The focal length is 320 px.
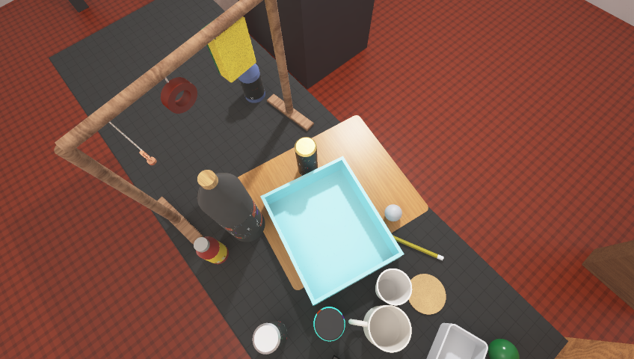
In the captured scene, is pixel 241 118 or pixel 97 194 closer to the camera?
pixel 241 118

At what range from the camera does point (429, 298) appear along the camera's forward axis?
73.7cm

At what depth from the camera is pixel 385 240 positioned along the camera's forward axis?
780 mm

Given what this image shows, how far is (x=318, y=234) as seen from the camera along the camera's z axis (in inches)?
31.50

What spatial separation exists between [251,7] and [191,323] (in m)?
1.490

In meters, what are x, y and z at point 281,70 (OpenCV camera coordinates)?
(-0.085, -0.259, 0.760)

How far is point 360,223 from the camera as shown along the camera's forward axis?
809 millimetres

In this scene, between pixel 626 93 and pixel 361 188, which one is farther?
pixel 626 93

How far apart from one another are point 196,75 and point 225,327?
117.0 centimetres

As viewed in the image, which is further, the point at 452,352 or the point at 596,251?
the point at 596,251

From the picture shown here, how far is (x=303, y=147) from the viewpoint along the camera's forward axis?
2.449 feet

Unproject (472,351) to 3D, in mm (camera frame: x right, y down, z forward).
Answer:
(337, 375, 695)

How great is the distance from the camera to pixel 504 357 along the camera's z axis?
64.5cm

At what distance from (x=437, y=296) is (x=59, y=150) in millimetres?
771

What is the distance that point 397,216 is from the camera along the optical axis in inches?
30.64

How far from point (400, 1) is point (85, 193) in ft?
7.981

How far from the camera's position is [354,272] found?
763 millimetres

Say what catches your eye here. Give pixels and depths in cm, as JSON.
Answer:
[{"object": "bin", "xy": [330, 229], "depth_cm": 80.4}, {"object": "jar", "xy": [329, 324], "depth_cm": 59.3}, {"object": "cup", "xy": [393, 286], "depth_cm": 74.8}]
